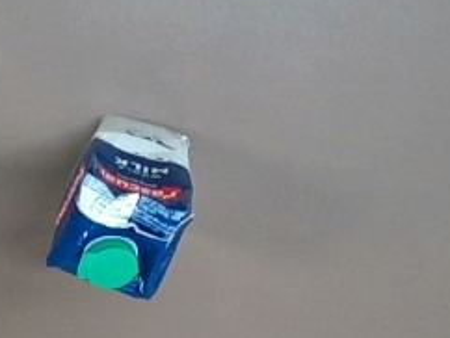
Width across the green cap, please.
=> That'd be about 0.033 m.
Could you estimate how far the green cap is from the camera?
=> It's roughly 0.412 m from the lens.
